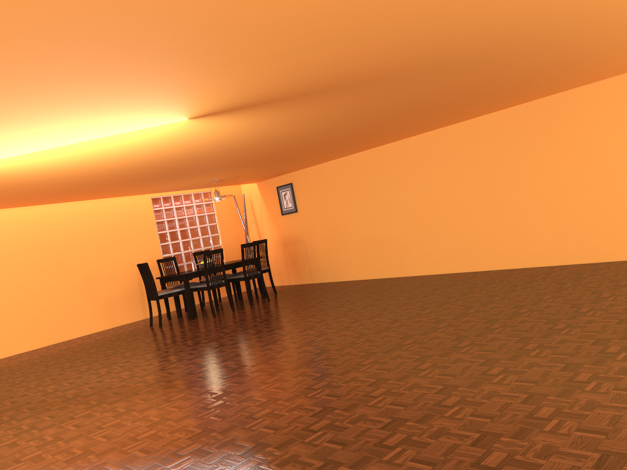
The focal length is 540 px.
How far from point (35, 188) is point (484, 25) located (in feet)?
14.2

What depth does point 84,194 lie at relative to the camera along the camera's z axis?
6.35 m

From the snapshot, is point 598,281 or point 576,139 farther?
point 576,139

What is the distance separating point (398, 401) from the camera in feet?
8.34

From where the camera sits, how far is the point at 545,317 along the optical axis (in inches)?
141

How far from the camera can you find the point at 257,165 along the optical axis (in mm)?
6618

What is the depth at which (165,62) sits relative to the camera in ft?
7.88

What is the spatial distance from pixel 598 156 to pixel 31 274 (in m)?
6.54

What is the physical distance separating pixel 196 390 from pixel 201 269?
3.70 metres

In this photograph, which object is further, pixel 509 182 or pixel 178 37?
pixel 509 182

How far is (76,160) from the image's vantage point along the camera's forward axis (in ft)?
13.9

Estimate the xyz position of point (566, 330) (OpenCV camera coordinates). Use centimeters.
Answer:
(149, 56, 320)

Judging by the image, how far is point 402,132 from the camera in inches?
240

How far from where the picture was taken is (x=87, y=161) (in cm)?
434

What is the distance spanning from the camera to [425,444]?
203 cm

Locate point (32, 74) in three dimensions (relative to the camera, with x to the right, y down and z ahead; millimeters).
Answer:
(-1166, -666, 2251)

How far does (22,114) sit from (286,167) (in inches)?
188

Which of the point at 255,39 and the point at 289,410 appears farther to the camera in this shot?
the point at 289,410

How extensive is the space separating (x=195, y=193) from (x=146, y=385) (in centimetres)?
511

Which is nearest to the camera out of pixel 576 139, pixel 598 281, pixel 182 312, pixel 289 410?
pixel 289 410

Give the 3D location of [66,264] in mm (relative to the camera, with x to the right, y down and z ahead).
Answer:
(-3211, 378, 7057)

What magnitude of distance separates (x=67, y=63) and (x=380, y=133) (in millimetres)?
4069

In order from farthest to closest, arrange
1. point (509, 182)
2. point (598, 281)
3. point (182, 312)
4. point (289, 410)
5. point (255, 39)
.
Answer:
point (182, 312) > point (509, 182) > point (598, 281) > point (289, 410) > point (255, 39)
